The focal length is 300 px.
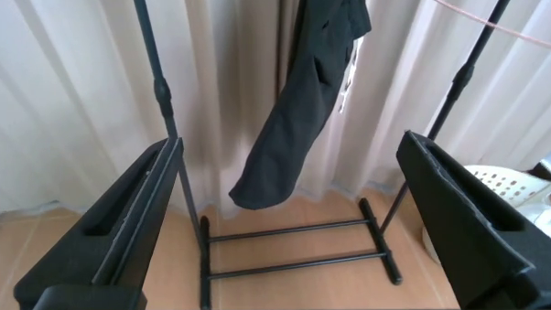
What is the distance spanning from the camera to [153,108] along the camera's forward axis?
998mm

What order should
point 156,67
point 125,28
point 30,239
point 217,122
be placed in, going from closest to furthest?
point 156,67, point 125,28, point 217,122, point 30,239

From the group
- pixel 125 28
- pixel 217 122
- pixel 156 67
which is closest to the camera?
pixel 156 67

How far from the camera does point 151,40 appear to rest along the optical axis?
562 millimetres

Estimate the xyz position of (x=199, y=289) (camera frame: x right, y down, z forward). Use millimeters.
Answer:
(-295, 527, 1147)

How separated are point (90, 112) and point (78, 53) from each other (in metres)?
0.195

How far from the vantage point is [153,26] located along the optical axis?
0.806 meters

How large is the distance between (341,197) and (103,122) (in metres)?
1.119

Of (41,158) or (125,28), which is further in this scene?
(41,158)

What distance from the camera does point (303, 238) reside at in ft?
4.444

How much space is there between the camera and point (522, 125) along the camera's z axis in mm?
1367

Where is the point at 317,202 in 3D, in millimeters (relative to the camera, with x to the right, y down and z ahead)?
(209, 240, 1503)

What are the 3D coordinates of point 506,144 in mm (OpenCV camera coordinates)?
(1119, -49, 1452)

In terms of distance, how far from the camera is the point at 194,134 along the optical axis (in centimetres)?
112.6

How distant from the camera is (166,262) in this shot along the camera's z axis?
1.251 metres

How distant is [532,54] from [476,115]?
0.275m

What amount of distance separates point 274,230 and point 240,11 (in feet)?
3.038

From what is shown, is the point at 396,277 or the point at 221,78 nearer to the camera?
the point at 221,78

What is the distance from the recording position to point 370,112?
3.874 ft

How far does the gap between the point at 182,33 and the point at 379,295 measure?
1.182 metres

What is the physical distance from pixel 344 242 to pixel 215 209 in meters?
0.626

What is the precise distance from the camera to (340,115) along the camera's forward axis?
1.188 m
